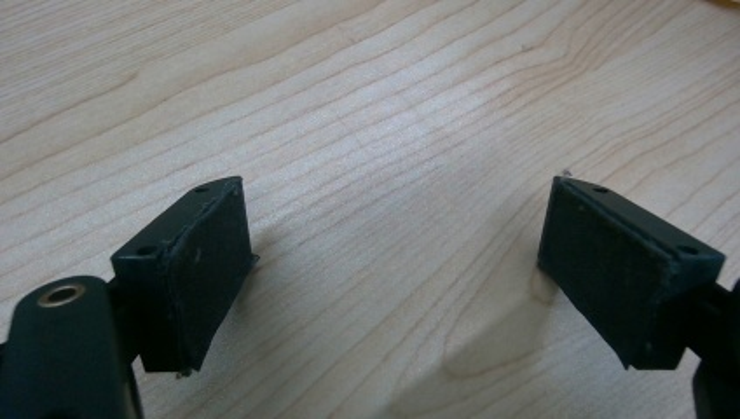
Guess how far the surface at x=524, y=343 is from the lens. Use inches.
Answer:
Approx. 3.8 inches
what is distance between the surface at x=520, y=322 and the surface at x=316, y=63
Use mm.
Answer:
Approx. 107 millimeters
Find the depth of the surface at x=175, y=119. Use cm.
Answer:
Approx. 12.4 centimeters
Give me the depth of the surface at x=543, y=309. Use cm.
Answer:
Approx. 10.1 centimeters
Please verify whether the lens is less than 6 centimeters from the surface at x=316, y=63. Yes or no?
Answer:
No
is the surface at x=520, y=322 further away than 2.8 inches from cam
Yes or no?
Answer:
Yes
